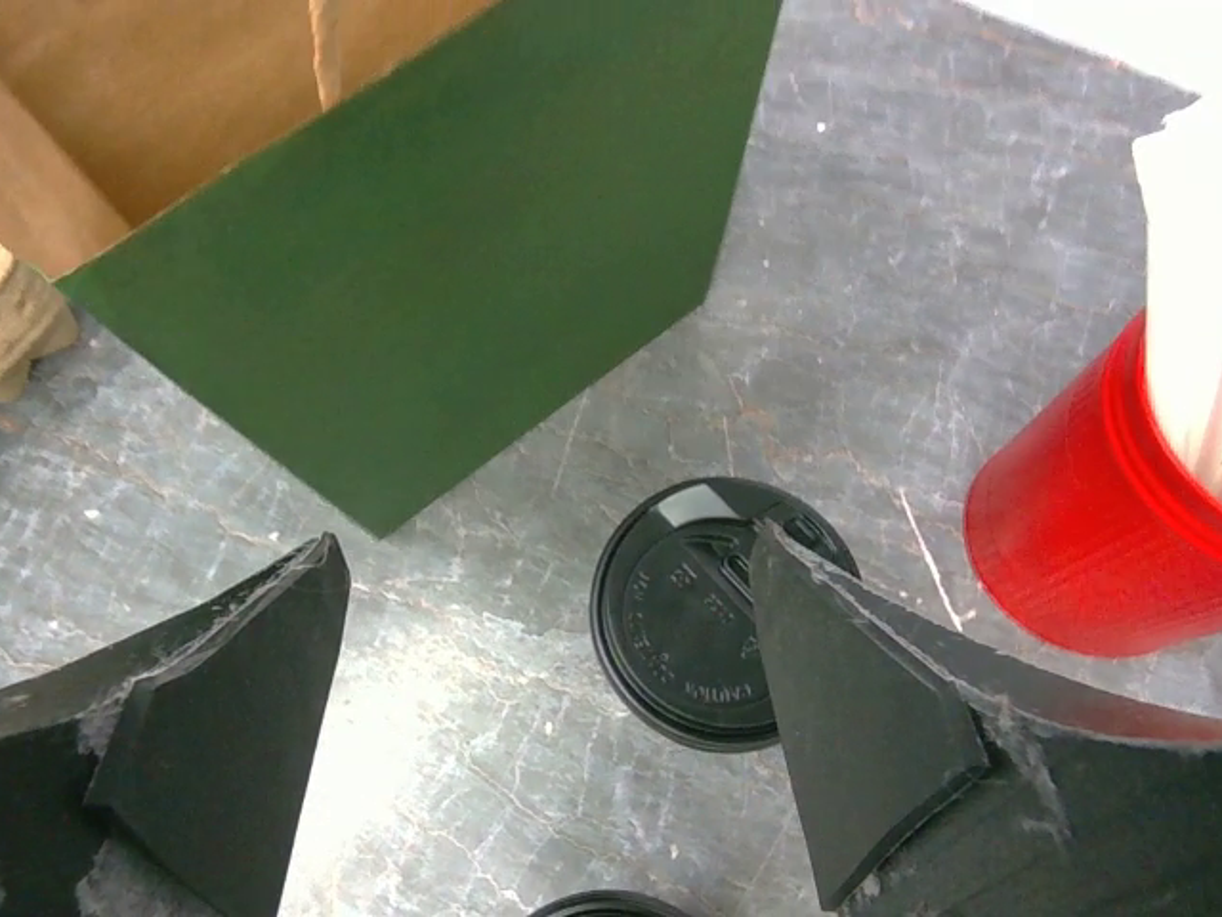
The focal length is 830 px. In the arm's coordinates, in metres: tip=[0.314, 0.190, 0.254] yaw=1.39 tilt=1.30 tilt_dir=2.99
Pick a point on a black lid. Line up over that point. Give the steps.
Black lid: at (674, 629)
Going straight down, the gripper lands at: (612, 710)
Error right in the image ≈ 0.025 m
Error up in the image ≈ 0.011 m
Image right, in the arm's axes = (cos(yaw), sin(yaw)) = (cos(1.39), sin(1.39)) = (0.180, 0.984)
Image up, in the arm's axes = (-sin(yaw), cos(yaw)) = (-0.984, 0.180)
Move = error right · image right + error up · image up = 0.025 · (0.180, 0.984) + 0.011 · (-0.984, 0.180) = (-0.006, 0.027) m
Goal = tip + move = (0.314, 0.190) + (-0.006, 0.027) = (0.308, 0.217) m
Distance to move = √((-0.006)² + 0.027²) = 0.028 m
Lined up to begin with (within 0.02 m)? 0.028 ≥ 0.02, so no
